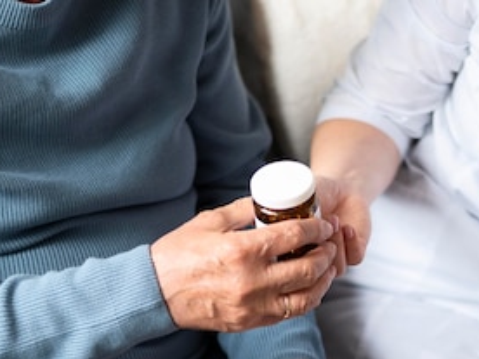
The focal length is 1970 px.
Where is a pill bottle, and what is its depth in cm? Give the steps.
Position in the image: (283, 193)
Edges: (254, 200), (313, 184)
Size in pixels = √((313 − 254)² + (200 − 184)²) = 61 px
Real size ≈ 4.6 cm
Distance from the camera = focal length × real size / size in pixels = 1970 × 4.6 / 61 = 148.6 cm
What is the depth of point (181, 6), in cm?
167.0
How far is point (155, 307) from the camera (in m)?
1.523
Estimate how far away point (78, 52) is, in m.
1.602
